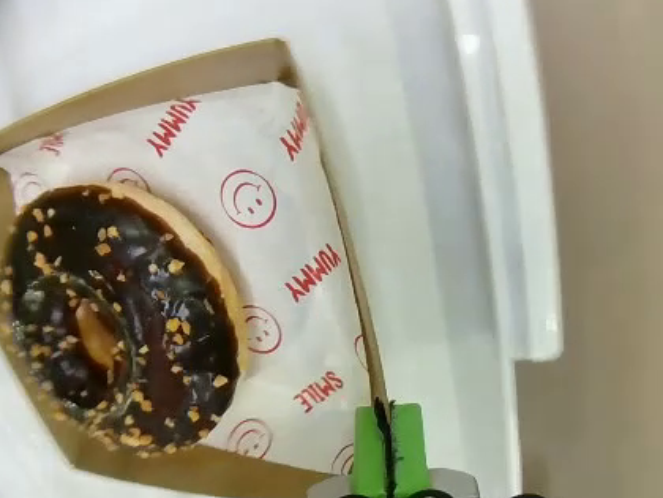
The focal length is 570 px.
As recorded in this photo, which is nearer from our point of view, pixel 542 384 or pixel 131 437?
pixel 131 437

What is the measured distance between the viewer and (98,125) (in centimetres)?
16.4

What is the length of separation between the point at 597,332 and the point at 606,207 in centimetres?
4.6

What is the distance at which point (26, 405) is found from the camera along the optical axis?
0.752 ft

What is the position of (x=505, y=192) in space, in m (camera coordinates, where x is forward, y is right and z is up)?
(0.152, 0.048, 0.016)

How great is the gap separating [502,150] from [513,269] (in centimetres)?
3.5

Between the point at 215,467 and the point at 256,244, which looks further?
the point at 215,467

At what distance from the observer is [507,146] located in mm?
145

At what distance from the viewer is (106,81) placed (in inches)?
6.30

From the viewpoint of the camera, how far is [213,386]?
170 mm

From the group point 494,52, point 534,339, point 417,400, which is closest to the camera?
point 494,52

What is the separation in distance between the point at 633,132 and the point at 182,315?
0.483 feet

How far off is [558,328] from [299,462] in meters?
0.099

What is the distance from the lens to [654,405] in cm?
19.5

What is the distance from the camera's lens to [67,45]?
155 millimetres

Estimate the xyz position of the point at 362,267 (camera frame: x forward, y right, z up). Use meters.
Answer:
(0.177, 0.009, -0.006)

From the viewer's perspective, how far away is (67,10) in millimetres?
149

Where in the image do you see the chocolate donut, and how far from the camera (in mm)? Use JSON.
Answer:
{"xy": [120, 316], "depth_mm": 163}

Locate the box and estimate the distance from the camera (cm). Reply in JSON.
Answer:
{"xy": [152, 71], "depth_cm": 15.0}
